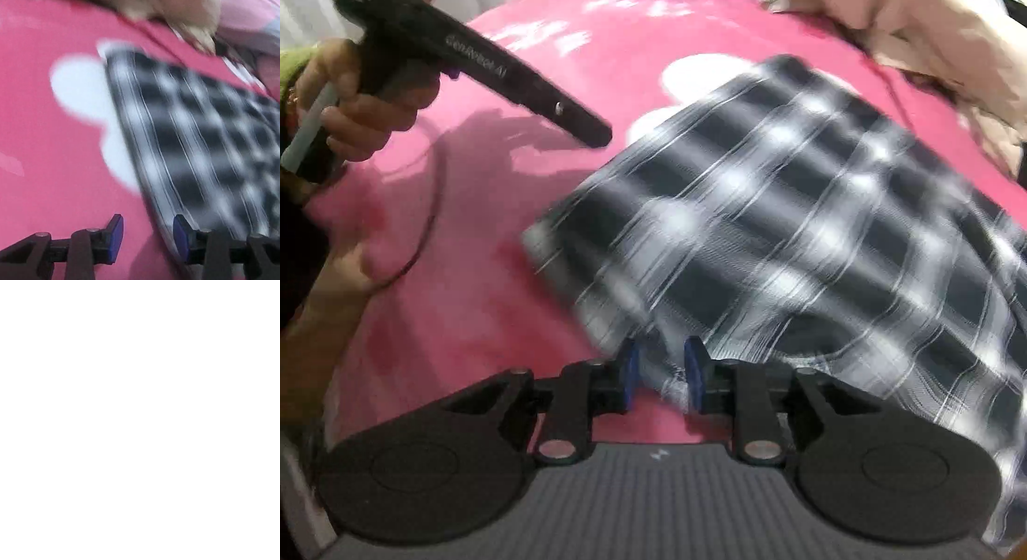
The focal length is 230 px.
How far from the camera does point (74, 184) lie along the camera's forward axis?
0.541 ft

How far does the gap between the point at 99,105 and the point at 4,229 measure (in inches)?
5.79

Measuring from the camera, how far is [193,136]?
23.0 centimetres

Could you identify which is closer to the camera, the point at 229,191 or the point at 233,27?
the point at 229,191

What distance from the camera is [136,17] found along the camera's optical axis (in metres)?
0.405

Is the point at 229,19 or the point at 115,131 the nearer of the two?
the point at 115,131

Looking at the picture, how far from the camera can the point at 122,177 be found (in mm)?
189

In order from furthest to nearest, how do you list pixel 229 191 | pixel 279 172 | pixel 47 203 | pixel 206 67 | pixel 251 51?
pixel 251 51, pixel 206 67, pixel 279 172, pixel 229 191, pixel 47 203

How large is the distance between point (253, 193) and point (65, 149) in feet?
0.644

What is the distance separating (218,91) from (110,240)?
29.1 centimetres

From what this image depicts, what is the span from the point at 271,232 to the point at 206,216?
0.317 feet

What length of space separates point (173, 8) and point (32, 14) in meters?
0.293

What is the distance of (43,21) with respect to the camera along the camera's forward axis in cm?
27.7

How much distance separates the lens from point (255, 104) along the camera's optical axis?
1.196 ft

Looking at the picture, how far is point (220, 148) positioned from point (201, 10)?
1.161 ft

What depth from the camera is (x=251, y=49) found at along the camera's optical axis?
0.584 metres

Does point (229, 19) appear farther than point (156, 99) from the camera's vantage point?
Yes

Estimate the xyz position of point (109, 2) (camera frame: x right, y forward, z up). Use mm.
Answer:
(-62, 394, 273)

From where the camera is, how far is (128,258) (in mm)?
149

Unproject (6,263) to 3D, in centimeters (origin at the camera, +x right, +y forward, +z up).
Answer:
(-4.5, 5.9, -4.0)

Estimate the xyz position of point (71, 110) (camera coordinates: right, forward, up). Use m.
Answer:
(-0.064, 0.207, 0.028)

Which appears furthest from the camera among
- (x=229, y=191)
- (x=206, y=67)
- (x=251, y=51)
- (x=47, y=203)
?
(x=251, y=51)

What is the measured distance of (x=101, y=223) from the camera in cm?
15.7
